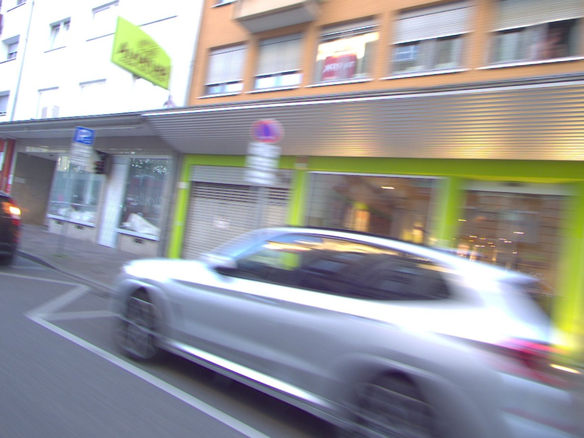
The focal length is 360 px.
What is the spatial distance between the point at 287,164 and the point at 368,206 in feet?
11.9

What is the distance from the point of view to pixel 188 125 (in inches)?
375

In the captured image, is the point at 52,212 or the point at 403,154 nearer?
the point at 403,154

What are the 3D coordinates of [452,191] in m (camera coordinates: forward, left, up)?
(6.88, -3.14, 0.53)

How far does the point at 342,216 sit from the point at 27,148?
1598 centimetres

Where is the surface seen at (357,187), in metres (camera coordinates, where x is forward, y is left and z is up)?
(10.59, -1.95, 0.89)

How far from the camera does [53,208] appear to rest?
19.2m

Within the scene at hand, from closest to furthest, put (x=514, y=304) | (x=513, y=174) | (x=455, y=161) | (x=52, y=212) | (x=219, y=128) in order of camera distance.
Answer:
(x=514, y=304), (x=513, y=174), (x=455, y=161), (x=219, y=128), (x=52, y=212)

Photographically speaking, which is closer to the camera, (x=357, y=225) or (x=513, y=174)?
(x=513, y=174)

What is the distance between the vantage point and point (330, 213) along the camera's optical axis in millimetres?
9339

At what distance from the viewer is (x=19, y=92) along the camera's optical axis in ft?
60.6

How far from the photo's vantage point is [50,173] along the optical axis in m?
19.4

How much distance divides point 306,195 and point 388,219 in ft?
17.9

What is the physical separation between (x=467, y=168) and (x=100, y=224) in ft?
40.9

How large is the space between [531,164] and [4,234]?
1023cm

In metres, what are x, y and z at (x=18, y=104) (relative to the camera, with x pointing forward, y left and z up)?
(18.42, 13.14, 5.32)

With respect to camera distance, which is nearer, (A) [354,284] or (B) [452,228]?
(A) [354,284]

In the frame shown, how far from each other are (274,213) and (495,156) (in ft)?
17.0

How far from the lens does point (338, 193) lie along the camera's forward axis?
31.5 feet

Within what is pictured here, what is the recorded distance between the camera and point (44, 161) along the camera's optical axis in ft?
63.0

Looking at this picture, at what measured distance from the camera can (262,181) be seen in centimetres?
657

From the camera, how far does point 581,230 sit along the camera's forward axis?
5.66m

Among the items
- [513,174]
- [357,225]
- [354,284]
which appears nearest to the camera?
[354,284]
